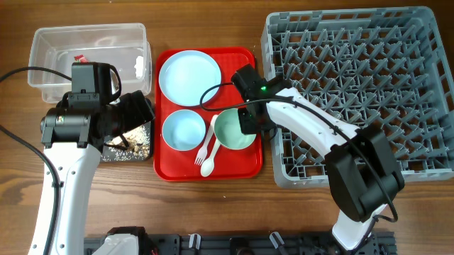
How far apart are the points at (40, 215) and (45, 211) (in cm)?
0.8
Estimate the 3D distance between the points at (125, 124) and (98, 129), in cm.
15.2
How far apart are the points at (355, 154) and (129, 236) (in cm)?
46.9
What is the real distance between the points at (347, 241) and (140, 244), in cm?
42.7
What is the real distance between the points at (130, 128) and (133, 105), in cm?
4.7
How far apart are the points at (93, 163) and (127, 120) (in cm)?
16.9
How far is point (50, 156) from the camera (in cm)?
43.8
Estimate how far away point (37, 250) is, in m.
0.395
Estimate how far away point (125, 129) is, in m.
0.639
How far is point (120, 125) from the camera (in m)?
0.595
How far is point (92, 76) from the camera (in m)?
0.508
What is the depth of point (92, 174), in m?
0.471
